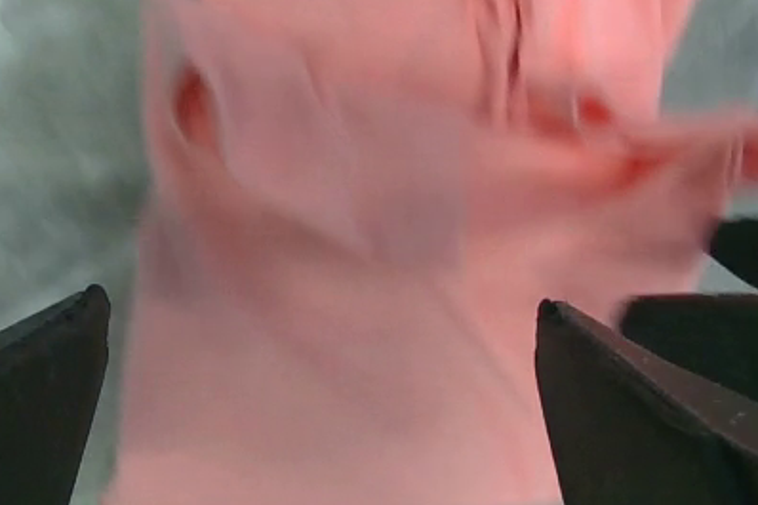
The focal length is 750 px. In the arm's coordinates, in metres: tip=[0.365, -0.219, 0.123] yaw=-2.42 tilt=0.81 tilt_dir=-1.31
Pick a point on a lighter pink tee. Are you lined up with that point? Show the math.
Lighter pink tee: pixel (410, 138)
Spot straight below the gripper: (213, 236)
Error right in the image ≈ 0.063 m
Error up in the image ≈ 0.030 m
Image right, in the arm's axes = (cos(yaw), sin(yaw)) = (cos(-2.42), sin(-2.42)) = (-0.751, -0.661)
Image up, in the arm's axes = (-sin(yaw), cos(yaw)) = (0.661, -0.751)
Move = error right × image right + error up × image up = 0.063 × (-0.751, -0.661) + 0.030 × (0.661, -0.751) = (-0.027, -0.064) m
Goal = tip + move = (0.365, -0.219) + (-0.027, -0.064) = (0.338, -0.283) m
Length of the move = √((-0.027)² + (-0.064)²) = 0.069 m
Lined up (within 0.02 m)? 0.069 ≥ 0.02, so no
